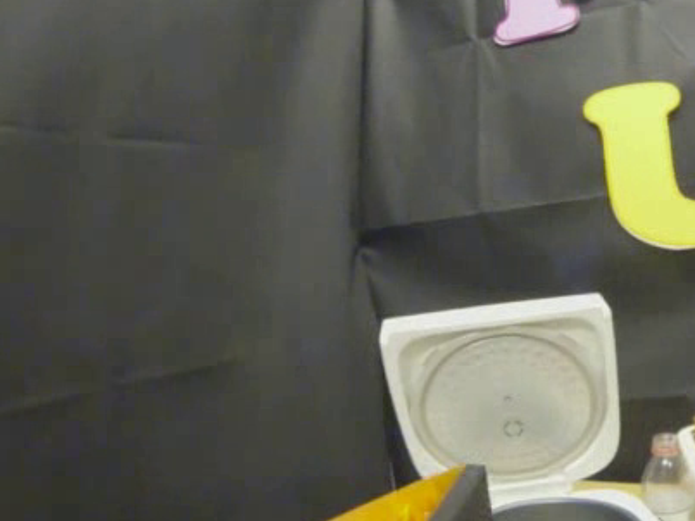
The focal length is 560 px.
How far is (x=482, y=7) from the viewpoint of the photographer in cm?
108.1

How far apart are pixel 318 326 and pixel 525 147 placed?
1.923 ft

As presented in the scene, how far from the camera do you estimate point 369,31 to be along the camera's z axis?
1.30 m

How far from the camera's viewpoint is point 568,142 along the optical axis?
3.108 ft

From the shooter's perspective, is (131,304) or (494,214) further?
(494,214)

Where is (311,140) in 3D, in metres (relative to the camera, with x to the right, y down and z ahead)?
(-0.090, -0.285, 1.189)

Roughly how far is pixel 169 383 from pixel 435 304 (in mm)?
579

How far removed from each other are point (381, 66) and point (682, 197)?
79.1cm

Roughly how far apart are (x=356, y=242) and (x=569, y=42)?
2.182ft

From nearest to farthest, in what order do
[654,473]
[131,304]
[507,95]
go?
1. [654,473]
2. [131,304]
3. [507,95]

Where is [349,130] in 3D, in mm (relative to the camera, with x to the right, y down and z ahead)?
(-8, -335, 1266)

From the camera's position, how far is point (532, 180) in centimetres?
99.9

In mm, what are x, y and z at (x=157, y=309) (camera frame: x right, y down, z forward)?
(-340, 96, 924)

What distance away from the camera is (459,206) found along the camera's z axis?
111.2cm

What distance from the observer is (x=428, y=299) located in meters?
1.17

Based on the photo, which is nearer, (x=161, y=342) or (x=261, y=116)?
(x=161, y=342)

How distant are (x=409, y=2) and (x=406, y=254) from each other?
68.7cm

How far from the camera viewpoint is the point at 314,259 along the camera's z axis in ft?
3.82

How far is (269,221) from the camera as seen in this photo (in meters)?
1.10

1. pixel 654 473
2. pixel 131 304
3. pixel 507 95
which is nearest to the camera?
pixel 654 473

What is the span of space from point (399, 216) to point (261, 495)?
2.373ft

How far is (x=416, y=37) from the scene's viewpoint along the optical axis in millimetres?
1197

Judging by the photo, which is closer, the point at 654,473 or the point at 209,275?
the point at 654,473
